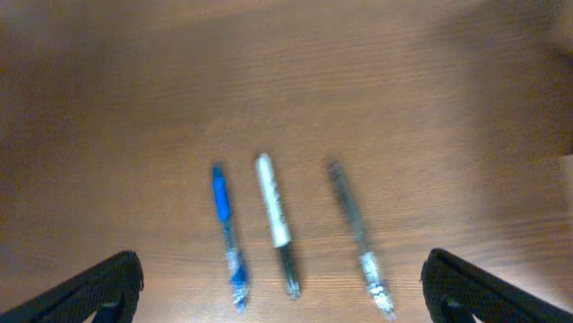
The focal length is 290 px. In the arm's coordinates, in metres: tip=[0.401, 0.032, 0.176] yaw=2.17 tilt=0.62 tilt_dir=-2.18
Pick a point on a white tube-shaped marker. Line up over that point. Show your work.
White tube-shaped marker: at (271, 196)
Where the gripper would land: (333, 221)
Error right in the image ≈ -0.057 m
Error up in the image ≈ 0.021 m
Image right, in the arm's axes = (cos(yaw), sin(yaw)) = (cos(2.17), sin(2.17)) = (-0.564, 0.826)
Image up, in the arm's axes = (-sin(yaw), cos(yaw)) = (-0.826, -0.564)
Move = error right × image right + error up × image up = -0.057 × (-0.564, 0.826) + 0.021 × (-0.826, -0.564) = (0.015, -0.059) m
New position = tip + move = (0.401, 0.032) + (0.015, -0.059) = (0.416, -0.027) m
Length of the move = √(0.015² + (-0.059)²) = 0.061 m
Lined up already (within 0.02 m)? 0.061 ≥ 0.02, so no
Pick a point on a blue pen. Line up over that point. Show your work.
Blue pen: at (237, 267)
Where the gripper would land: (333, 221)
Error right in the image ≈ -0.092 m
Error up in the image ≈ -0.048 m
Image right, in the arm's axes = (cos(yaw), sin(yaw)) = (cos(2.17), sin(2.17)) = (-0.564, 0.826)
Image up, in the arm's axes = (-sin(yaw), cos(yaw)) = (-0.826, -0.564)
Move = error right × image right + error up × image up = -0.092 × (-0.564, 0.826) + (-0.048) × (-0.826, -0.564) = (0.092, -0.049) m
New position = tip + move = (0.401, 0.032) + (0.092, -0.049) = (0.493, -0.017) m
Length of the move = √(0.092² + (-0.049)²) = 0.104 m
Lined up already (within 0.02 m)? 0.104 ≥ 0.02, so no
